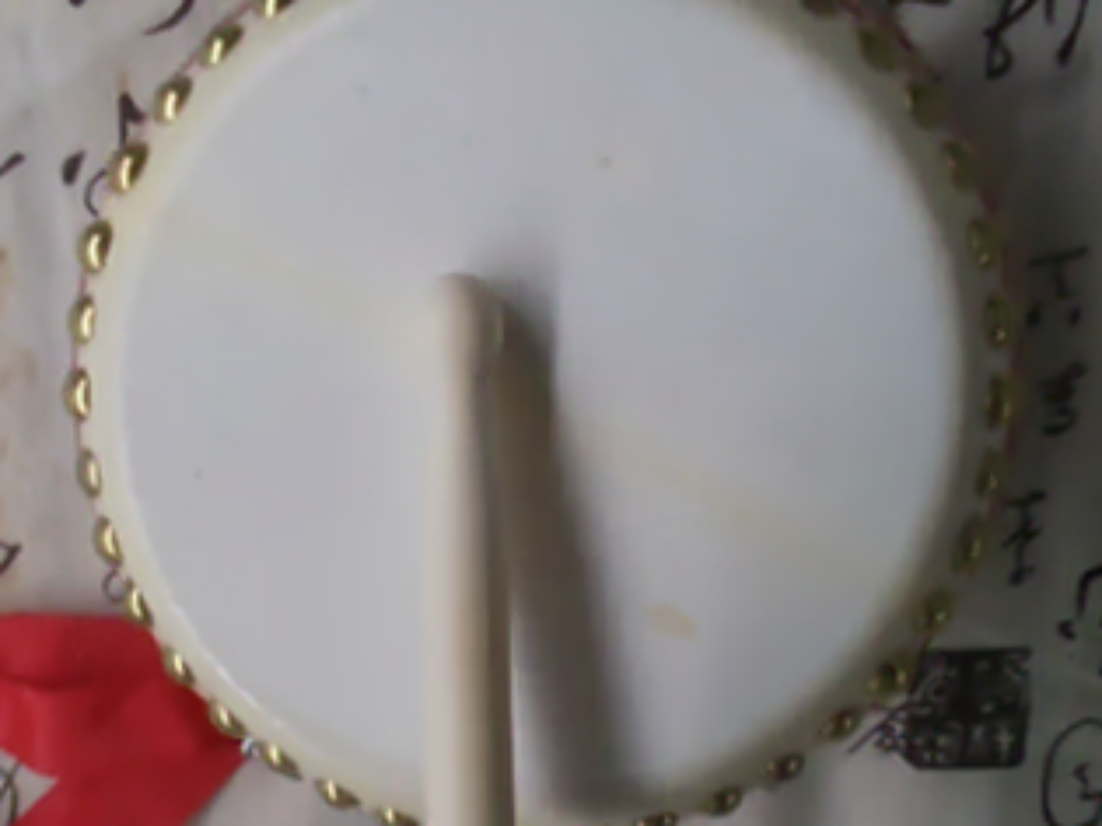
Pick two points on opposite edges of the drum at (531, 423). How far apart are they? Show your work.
Real size: about 16.1 cm
Edges: (75, 423), (1009, 423)
Apparent size = 1009 - 75 = 934 px
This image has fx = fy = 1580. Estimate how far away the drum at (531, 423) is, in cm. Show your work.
Distance from the camera = focal length * real size / apparent size = 1580 * 16.1 / 934 = 27.2 cm
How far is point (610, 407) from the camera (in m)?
0.262
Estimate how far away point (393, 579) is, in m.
0.274
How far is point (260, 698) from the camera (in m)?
0.283
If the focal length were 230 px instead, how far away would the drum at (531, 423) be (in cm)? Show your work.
Distance from the camera = focal length * real size / apparent size = 230 * 16.1 / 934 = 4.0 cm
